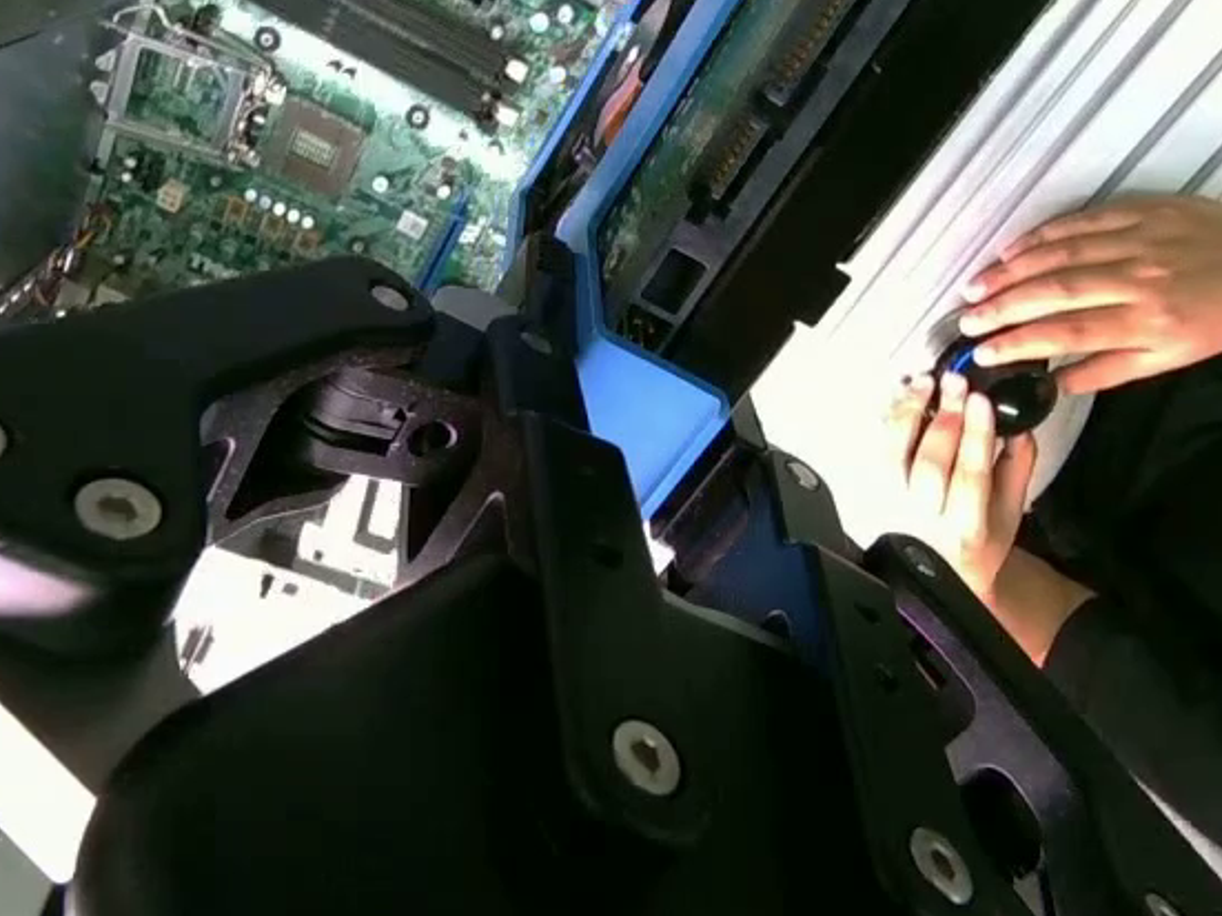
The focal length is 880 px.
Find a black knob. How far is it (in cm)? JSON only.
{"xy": [1021, 389], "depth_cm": 47.1}
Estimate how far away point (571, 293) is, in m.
0.144
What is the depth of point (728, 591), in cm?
11.9
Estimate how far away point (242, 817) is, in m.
0.056
